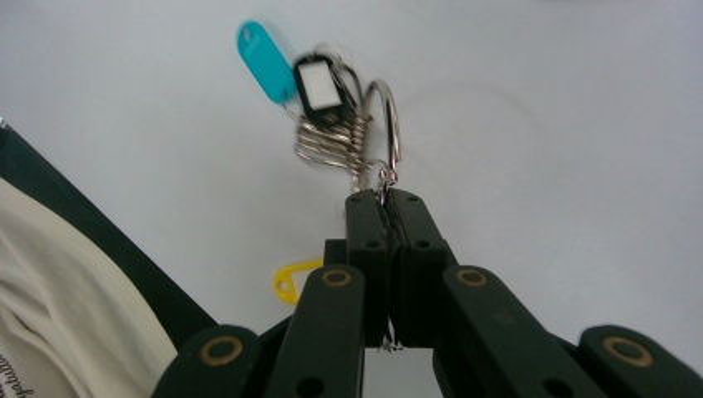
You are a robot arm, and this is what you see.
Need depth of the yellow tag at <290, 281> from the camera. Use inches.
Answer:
approx. 8.0 inches
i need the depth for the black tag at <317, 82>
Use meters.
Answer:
approx. 0.178 meters
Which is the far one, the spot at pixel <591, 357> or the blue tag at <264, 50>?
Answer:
the blue tag at <264, 50>
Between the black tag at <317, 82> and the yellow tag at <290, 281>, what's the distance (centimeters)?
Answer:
approx. 10.9 centimeters
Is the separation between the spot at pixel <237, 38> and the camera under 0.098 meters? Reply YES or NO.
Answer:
NO
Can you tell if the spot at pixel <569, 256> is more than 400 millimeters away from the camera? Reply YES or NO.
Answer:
NO
